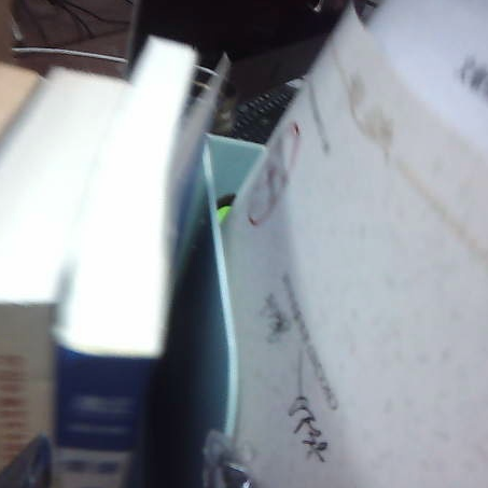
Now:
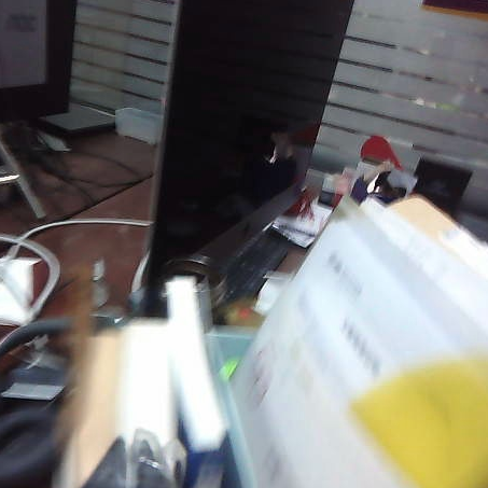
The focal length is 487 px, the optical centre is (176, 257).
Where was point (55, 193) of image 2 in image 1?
[44, 20]
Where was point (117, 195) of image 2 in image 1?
[121, 33]
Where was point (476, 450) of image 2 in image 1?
out of view
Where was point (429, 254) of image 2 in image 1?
out of view
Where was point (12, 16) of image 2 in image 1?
out of view
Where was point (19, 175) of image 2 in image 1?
out of view
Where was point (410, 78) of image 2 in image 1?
out of view
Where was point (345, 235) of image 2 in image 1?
out of view
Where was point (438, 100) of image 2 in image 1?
out of view
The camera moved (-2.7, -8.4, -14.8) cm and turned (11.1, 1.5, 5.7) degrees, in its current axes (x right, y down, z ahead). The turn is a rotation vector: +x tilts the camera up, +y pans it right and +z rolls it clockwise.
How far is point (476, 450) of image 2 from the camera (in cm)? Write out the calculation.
Match in image 1: out of view, so can't triangulate
Estimated depth ~ 21.4 cm
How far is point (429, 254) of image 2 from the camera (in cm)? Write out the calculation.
Match in image 1: out of view, so can't triangulate
Estimated depth ~ 28.7 cm
